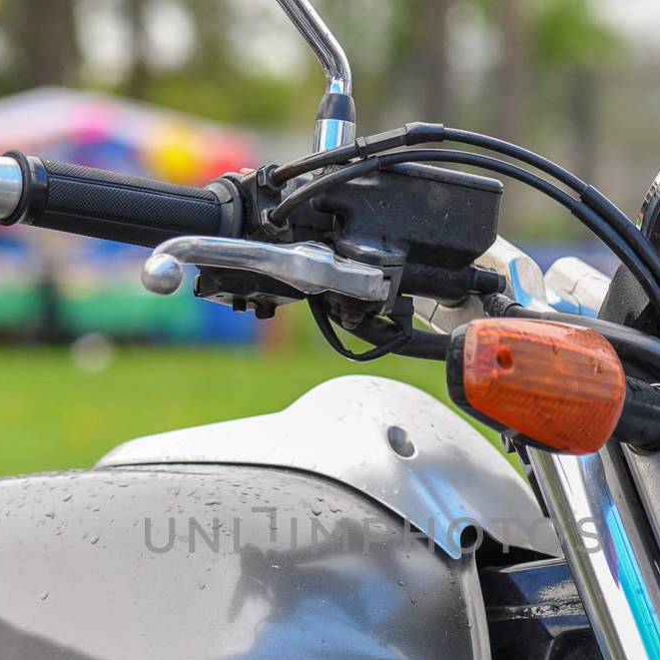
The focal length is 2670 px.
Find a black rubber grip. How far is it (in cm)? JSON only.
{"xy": [120, 205], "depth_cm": 136.5}
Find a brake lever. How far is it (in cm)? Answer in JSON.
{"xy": [269, 263], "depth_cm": 133.5}
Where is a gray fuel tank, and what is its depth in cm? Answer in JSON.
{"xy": [154, 640], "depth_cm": 149.1}
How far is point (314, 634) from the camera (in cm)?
148.0
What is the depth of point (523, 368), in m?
1.310
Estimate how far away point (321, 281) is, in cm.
134.7
